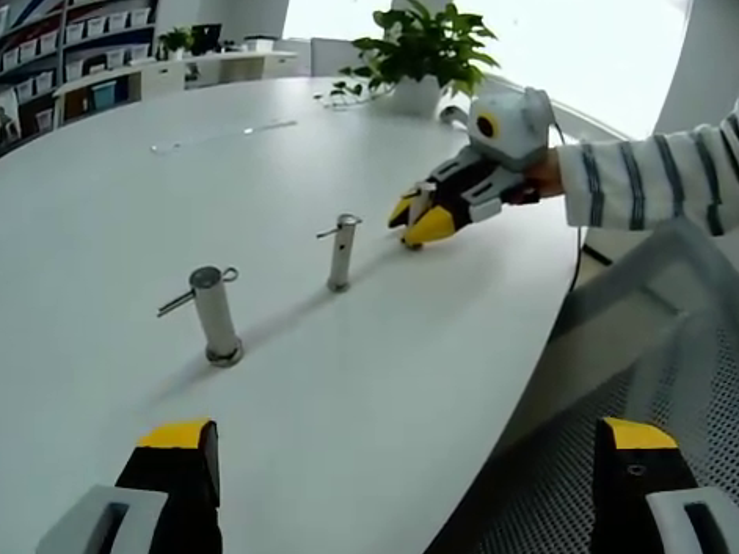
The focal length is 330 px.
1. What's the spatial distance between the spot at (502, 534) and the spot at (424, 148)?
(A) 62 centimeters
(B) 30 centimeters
(A) 62 centimeters
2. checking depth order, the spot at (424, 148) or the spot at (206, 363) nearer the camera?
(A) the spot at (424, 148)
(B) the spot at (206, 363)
(B) the spot at (206, 363)
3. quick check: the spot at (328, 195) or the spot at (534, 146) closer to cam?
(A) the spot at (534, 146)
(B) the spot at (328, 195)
(A) the spot at (534, 146)
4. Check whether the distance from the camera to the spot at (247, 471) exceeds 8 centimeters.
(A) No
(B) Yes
(B) Yes
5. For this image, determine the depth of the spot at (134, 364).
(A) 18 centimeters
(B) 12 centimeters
(A) 18 centimeters
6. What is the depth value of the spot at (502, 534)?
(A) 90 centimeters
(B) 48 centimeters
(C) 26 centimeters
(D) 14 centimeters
(D) 14 centimeters
